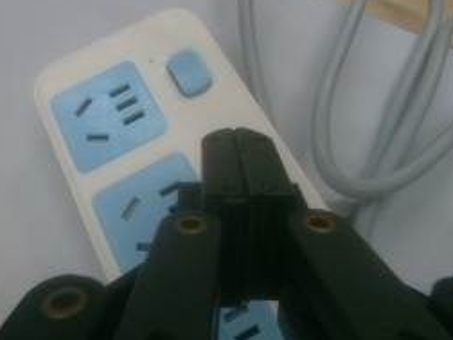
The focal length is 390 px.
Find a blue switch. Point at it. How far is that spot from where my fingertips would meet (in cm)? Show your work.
Where the fingertips would meet: at (229, 157), depth: about 11.2 cm
Blue switch: at (189, 72), depth: about 14.4 cm
Ahead = object depth - fingertip depth = 14.4 - 11.2 = 3.2 cm
Right of the fingertips: about -1.2 cm
Down from the fingertips: about -2.9 cm
Total distance = sqrt(ahead^2 + right^2 + down^2) = sqrt(3.2^2 + (-1.2)^2 + (-2.9)^2) = 4.5 cm
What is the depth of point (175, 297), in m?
0.05
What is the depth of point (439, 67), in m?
0.18
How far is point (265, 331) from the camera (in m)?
0.11
